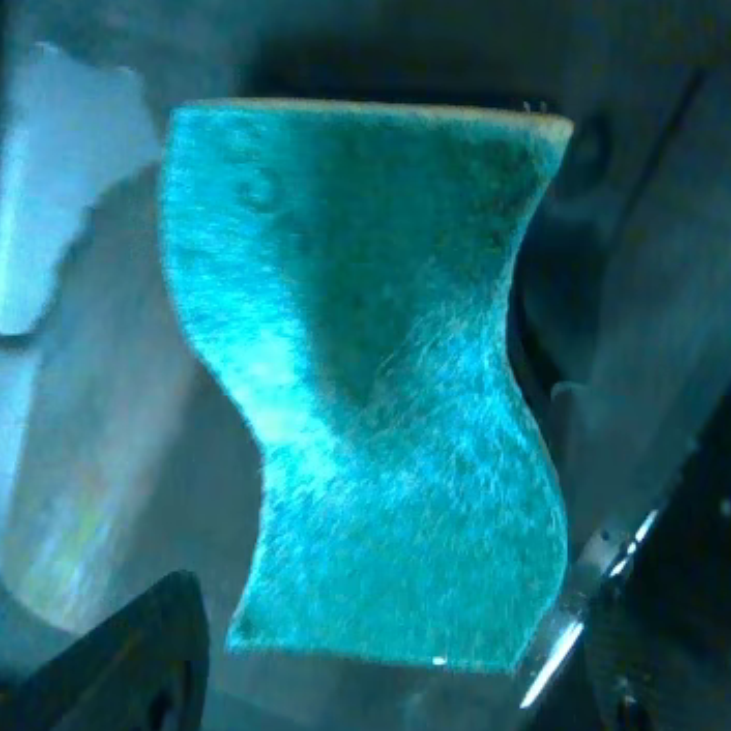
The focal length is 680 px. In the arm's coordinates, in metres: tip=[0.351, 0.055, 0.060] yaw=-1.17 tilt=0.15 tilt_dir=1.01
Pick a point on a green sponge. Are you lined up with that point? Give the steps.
Green sponge: at (348, 208)
Going straight down, the gripper lands at: (411, 480)
Offset right in the picture: about -0.010 m
Offset up in the picture: about 0.052 m
Picture right, in the arm's axes = (cos(yaw), sin(yaw)) = (cos(-1.17), sin(-1.17)) = (0.390, -0.921)
Picture up, in the arm's axes = (-sin(yaw), cos(yaw)) = (0.921, 0.390)
Move = offset right * picture right + offset up * picture up = -0.010 * (0.390, -0.921) + 0.052 * (0.921, 0.390) = (0.044, 0.029) m
Target = tip + move = (0.351, 0.055) + (0.044, 0.029) = (0.395, 0.084) m
Length of the move = sqrt(0.044^2 + 0.029^2) = 0.053 m
Lined up (within 0.02 m)? 0.053 >= 0.02, so no
